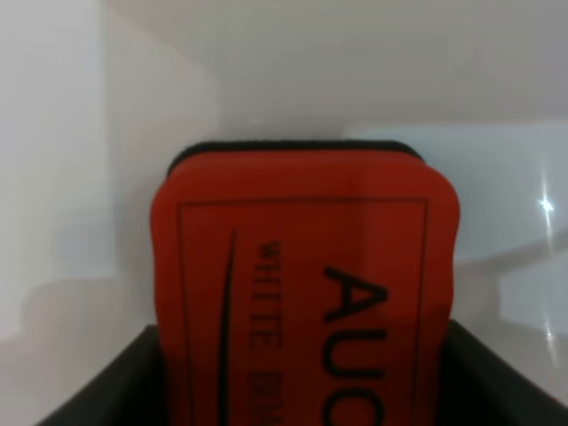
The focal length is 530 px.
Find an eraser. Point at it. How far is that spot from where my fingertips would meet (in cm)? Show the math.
Where the fingertips would meet: pixel (303, 354), depth: about 12.0 cm
Eraser: pixel (302, 284), depth: about 9.0 cm
Forward = object depth - fingertip depth = 9.0 - 12.0 = -3.0 cm
Right of the fingertips: about -0.1 cm
Down from the fingertips: about -1.9 cm
Straight-line distance = sqrt(forward^2 + right^2 + down^2) = sqrt((-3.0)^2 + (-0.1)^2 + (-1.9)^2) = 3.6 cm
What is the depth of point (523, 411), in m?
0.073
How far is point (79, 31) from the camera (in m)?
0.107
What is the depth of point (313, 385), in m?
0.094
